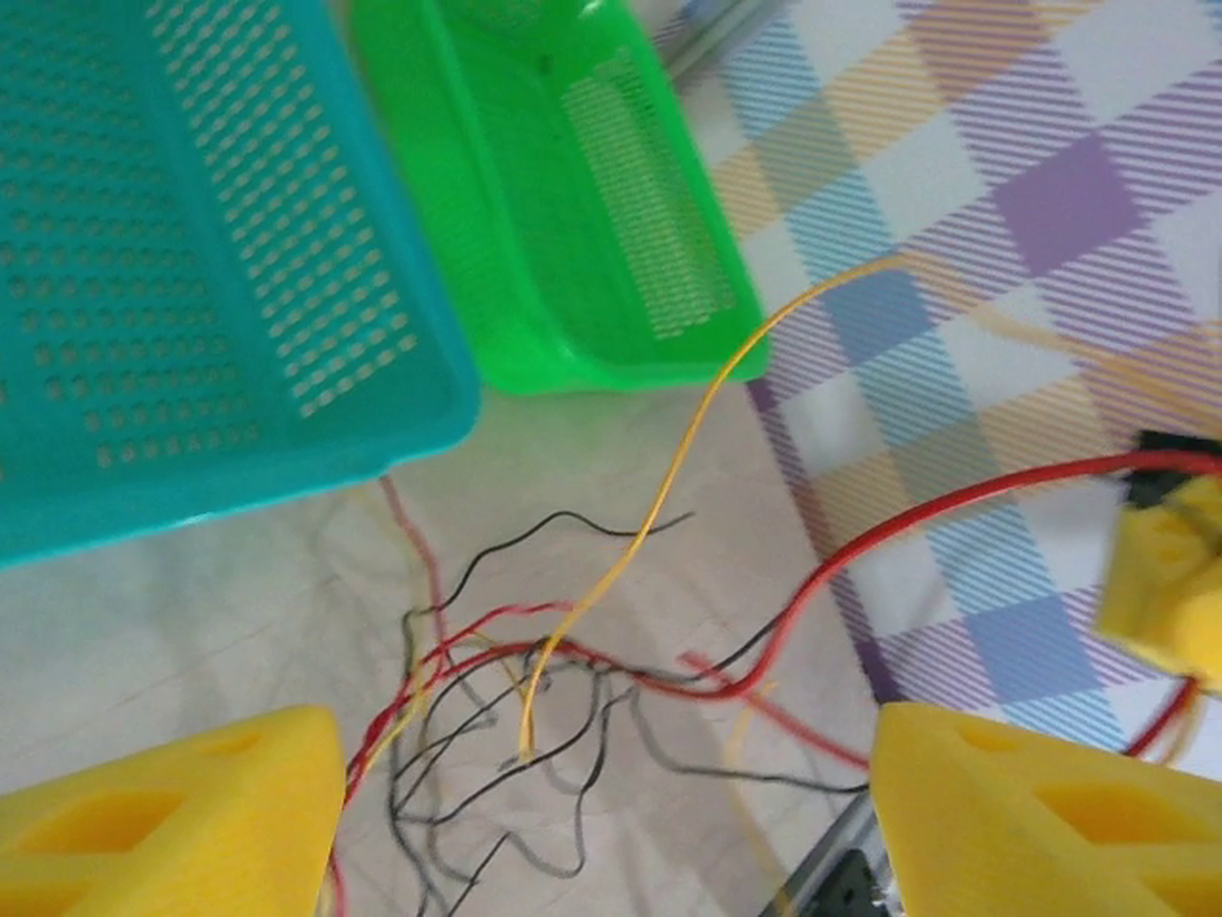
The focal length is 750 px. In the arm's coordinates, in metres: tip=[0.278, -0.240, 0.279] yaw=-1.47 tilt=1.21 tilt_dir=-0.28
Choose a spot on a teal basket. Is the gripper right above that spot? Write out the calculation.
Teal basket: pixel (231, 335)
Going straight down, the gripper lands at: (46, 885)
Error right in the picture ≈ -0.009 m (measured in the arm's xy plane; from this camera angle, the point appears right of the landing spot)
Error up in the picture ≈ 0.229 m
Picture right, in the arm's axes = (cos(yaw), sin(yaw)) = (cos(-1.47), sin(-1.47)) = (0.101, -0.995)
Picture up, in the arm's axes = (-sin(yaw), cos(yaw)) = (0.995, 0.101)
Move = error right · picture right + error up · picture up = -0.009 · (0.101, -0.995) + 0.229 · (0.995, 0.101) = (0.227, 0.032) m
Goal = tip + move = (0.278, -0.240) + (0.227, 0.032) = (0.505, -0.208) m
Length of the move = √(0.227² + 0.032²) = 0.229 m
Lined up (within 0.02 m)? 0.229 ≥ 0.02, so no
